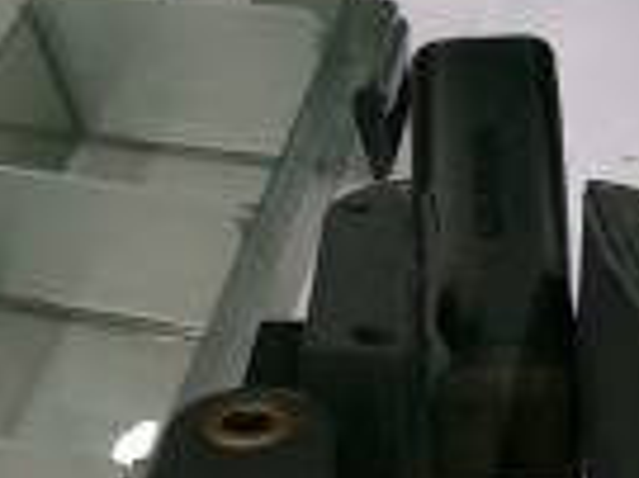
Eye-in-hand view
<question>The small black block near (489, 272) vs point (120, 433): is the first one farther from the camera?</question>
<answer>Nope</answer>
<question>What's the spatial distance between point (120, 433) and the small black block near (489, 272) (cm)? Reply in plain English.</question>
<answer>It comes to 12 cm.</answer>
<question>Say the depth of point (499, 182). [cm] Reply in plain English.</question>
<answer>11 cm.</answer>
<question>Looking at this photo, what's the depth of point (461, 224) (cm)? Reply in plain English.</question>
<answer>It's 10 cm away.</answer>
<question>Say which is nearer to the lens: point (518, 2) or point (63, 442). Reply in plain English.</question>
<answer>Point (63, 442), by the look of it.</answer>
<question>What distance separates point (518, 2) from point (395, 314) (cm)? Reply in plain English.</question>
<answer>Roughly 21 cm.</answer>
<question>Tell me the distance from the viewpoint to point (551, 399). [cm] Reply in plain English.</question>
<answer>Roughly 9 cm.</answer>
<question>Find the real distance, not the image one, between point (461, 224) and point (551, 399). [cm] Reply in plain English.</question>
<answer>Best guess: 2 cm.</answer>
